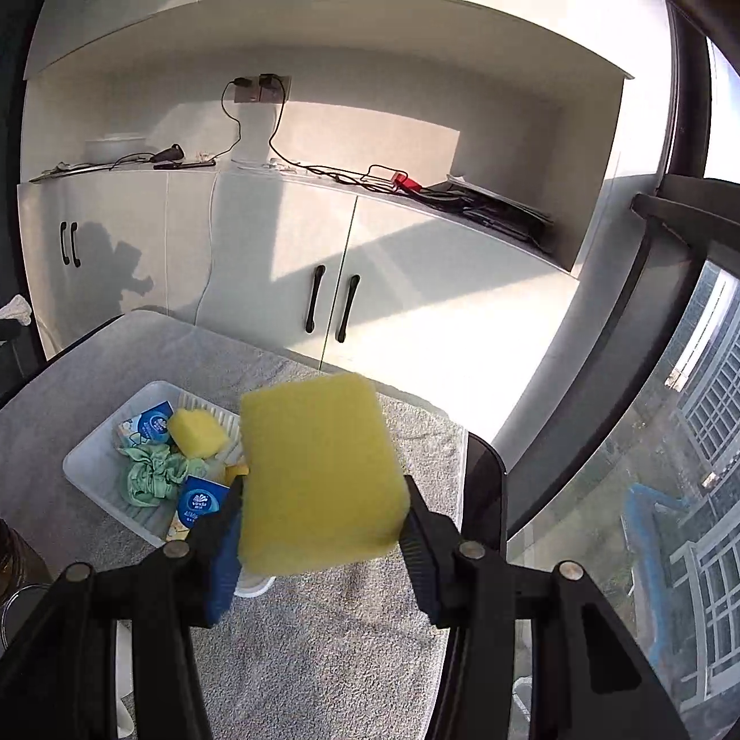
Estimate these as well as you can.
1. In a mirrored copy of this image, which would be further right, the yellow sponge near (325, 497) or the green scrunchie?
The green scrunchie.
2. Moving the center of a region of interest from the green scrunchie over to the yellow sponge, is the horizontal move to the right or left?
Right.
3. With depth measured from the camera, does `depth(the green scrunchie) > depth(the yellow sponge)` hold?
Yes.
